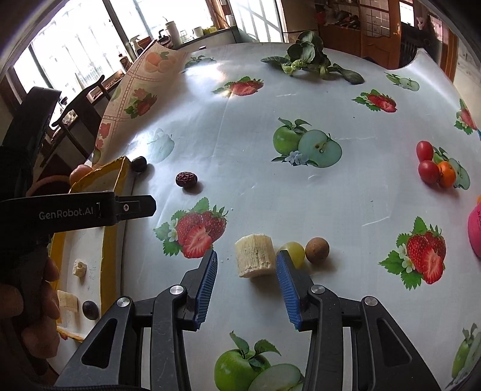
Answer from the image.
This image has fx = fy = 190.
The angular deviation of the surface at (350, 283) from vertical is 90 deg.
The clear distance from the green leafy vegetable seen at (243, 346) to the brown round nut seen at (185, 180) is 17.3 cm.
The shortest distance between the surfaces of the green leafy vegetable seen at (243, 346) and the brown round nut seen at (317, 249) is 8.8 cm.
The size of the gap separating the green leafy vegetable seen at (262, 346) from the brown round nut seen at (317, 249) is 7.7 cm.
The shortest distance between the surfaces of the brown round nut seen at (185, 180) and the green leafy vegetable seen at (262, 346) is 18.9 cm.
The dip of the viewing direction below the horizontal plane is 52 deg.
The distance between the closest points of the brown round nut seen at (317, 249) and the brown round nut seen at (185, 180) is 15.2 cm.
